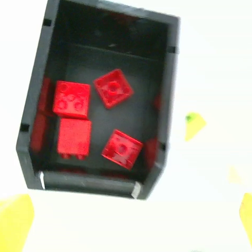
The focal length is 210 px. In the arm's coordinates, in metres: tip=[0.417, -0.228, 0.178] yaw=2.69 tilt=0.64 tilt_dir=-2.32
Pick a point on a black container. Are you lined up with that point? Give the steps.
Black container: pixel (167, 88)
Spot straight below the gripper: (111, 180)
Error right in the picture: about 0.045 m
Error up in the picture: about 0.081 m
Picture right, in the arm's axes = (cos(yaw), sin(yaw)) = (cos(2.69), sin(2.69)) = (-0.900, 0.436)
Picture up, in the arm's axes = (-sin(yaw), cos(yaw)) = (-0.436, -0.900)
Move = error right * picture right + error up * picture up = 0.045 * (-0.900, 0.436) + 0.081 * (-0.436, -0.900) = (-0.076, -0.053) m
Target = tip + move = (0.417, -0.228) + (-0.076, -0.053) = (0.341, -0.281) m
Distance to move = sqrt((-0.076)^2 + (-0.053)^2) = 0.093 m
Lined up (within 0.02 m)? 0.093 >= 0.02, so no
